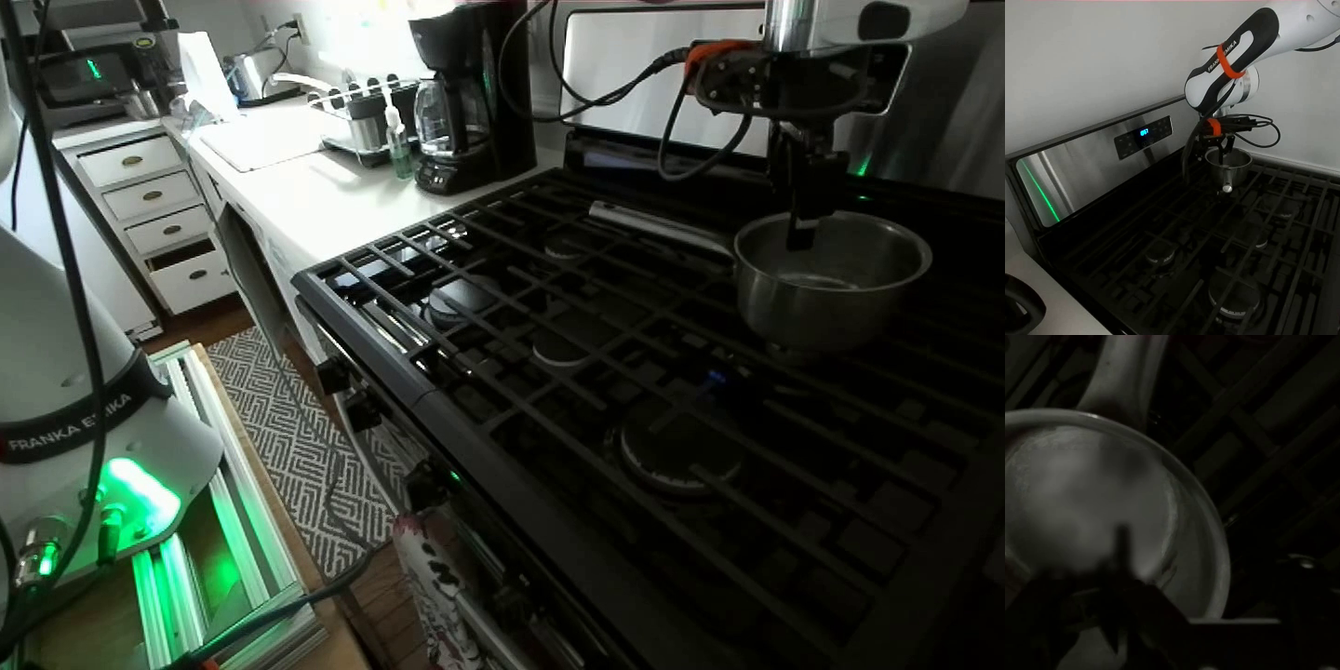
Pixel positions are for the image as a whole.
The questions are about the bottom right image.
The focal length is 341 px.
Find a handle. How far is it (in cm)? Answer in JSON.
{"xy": [1123, 377], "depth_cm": 12.3}
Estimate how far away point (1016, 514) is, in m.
0.22
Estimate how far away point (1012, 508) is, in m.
0.22
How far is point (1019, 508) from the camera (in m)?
0.22
